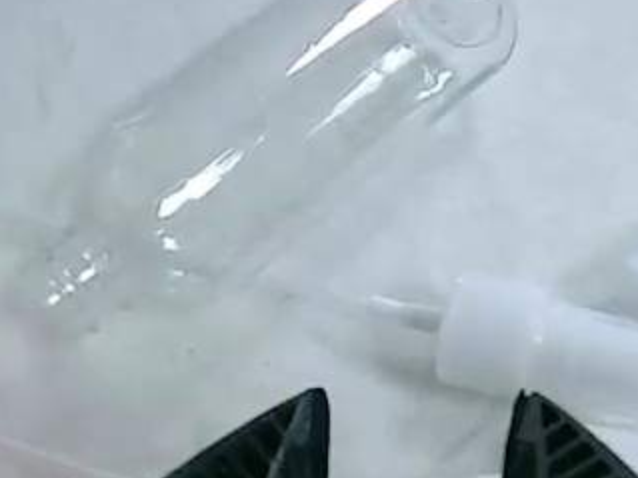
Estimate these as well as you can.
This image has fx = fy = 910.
How much distance separates the camera from the spot at <633, 63> in centimetres? No need to be exact. Just the number.

22

How much distance separates the camera from the spot at <555, 455> in centimetres? No need to be exact. Just the number.

12

I'd like the distance from the camera to the spot at <45, 399>. Report lengths in centimetres. No need to be exact. Just the number.

19

